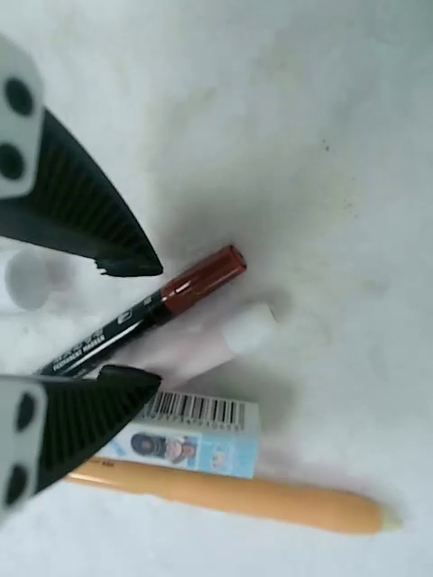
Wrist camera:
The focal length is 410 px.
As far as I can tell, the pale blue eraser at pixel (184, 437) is 118mm from the camera.
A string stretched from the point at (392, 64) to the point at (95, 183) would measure 75mm.
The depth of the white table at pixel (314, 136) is 104mm.
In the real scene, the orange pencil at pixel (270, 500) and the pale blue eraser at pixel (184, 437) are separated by 34mm, point to point.
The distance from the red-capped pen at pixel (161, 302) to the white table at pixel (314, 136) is 62mm.
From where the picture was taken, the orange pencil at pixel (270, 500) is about 125mm away.
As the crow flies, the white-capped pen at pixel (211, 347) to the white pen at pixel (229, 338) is 7mm.
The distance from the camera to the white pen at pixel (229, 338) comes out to 118mm.
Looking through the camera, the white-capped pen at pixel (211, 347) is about 121mm away.
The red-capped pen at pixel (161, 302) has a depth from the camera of 122mm.
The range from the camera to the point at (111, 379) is 109mm.
